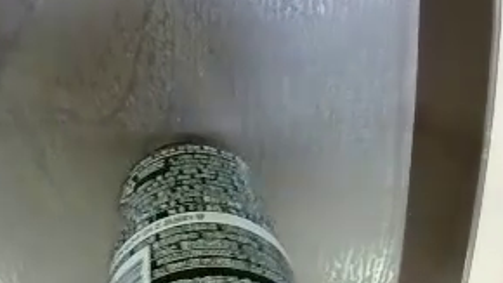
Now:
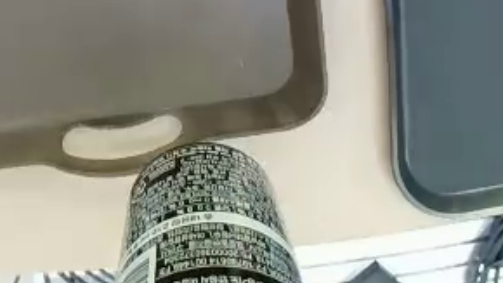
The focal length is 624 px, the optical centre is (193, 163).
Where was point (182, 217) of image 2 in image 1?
moved
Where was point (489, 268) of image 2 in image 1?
out of view
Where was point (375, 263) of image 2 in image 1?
out of view
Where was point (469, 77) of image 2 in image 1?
out of view
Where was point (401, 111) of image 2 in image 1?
out of view
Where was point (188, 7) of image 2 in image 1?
out of view
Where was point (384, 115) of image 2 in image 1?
out of view
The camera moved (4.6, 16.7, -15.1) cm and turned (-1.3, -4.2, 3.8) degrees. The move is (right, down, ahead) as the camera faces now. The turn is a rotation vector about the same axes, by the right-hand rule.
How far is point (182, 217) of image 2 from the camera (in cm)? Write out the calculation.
Match in image 1: it moved, so can't triangulate
Estimated depth: about 15.3 cm
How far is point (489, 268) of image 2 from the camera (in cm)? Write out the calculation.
Match in image 1: out of view, so can't triangulate
Estimated depth: about 65.2 cm
